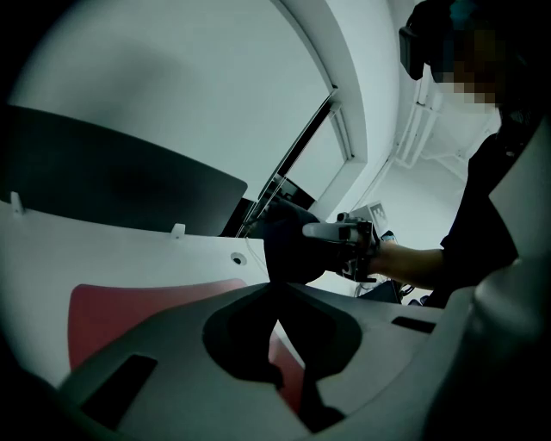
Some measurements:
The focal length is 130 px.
I'm checking: the point at (353, 153) further than 60 centimeters from the camera?
yep
I'm wondering how far the point at (327, 169) is from the point at (159, 270).
~133.3 centimeters
Identify the one closer to the camera: the point at (166, 282) or the point at (354, 152).
the point at (166, 282)
